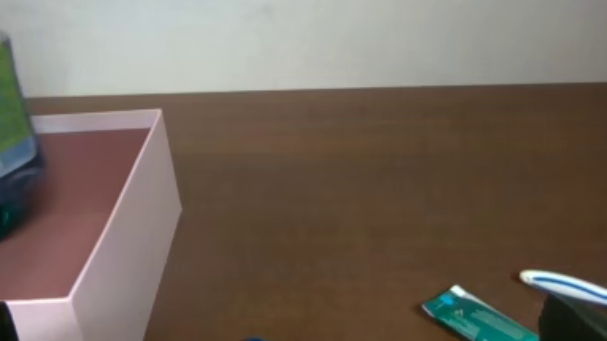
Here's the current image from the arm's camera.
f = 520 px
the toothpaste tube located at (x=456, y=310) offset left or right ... Right by 112 millimetres
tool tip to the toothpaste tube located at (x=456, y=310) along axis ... 161 millimetres
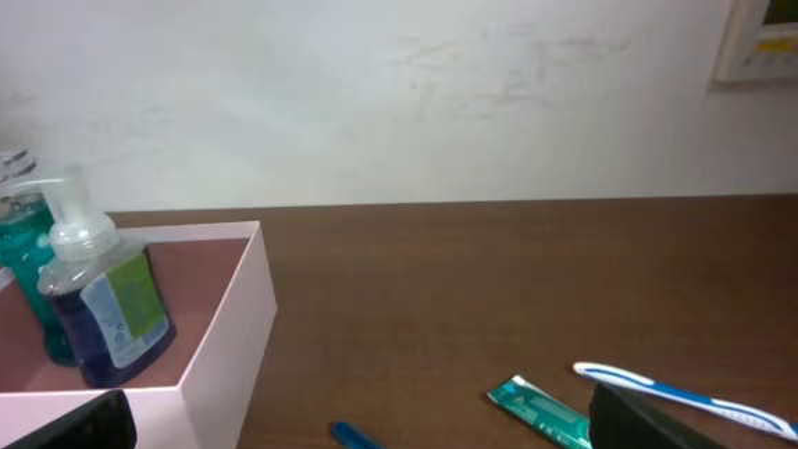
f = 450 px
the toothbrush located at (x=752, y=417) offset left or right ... Right by 247 millimetres
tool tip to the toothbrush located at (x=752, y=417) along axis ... 137 millimetres
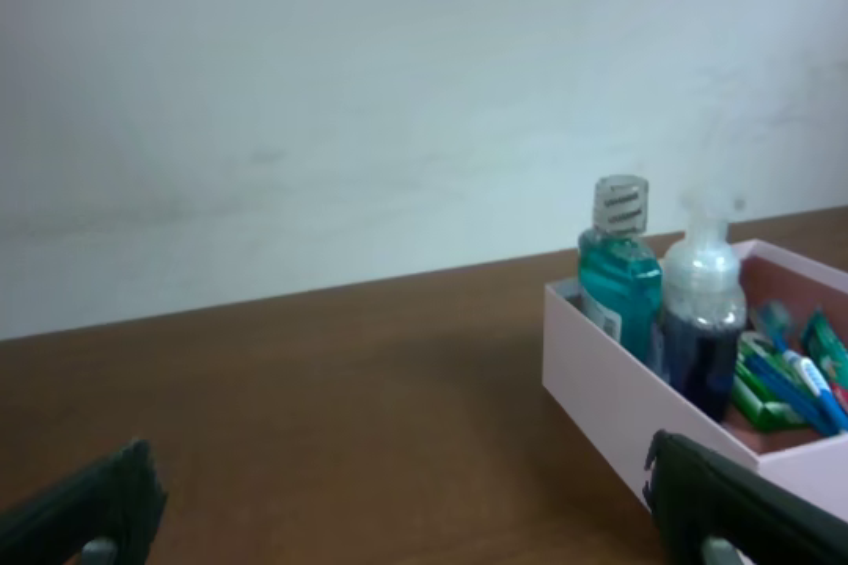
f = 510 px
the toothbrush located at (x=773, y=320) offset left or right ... Right by 287 millimetres
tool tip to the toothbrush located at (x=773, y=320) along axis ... 276 millimetres
